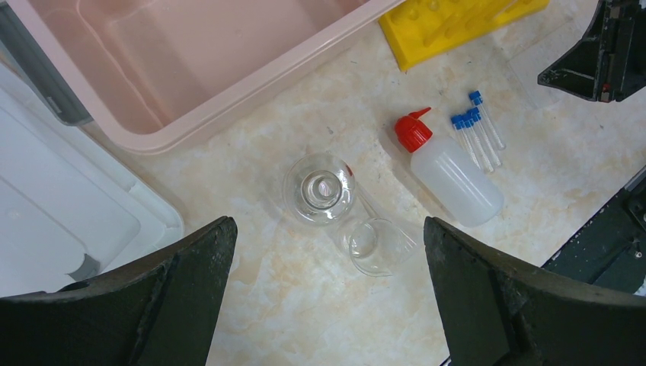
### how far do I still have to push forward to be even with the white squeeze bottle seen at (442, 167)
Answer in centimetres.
16.7 centimetres

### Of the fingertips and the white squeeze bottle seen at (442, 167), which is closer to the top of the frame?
The white squeeze bottle seen at (442, 167)

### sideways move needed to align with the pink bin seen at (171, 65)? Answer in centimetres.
17.6 centimetres left

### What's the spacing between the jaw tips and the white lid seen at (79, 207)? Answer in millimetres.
326 millimetres

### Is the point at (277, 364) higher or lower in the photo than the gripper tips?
Lower

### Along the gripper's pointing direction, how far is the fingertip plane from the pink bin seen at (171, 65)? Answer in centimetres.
25.5 centimetres

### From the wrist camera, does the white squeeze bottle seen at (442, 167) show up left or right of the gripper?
Right

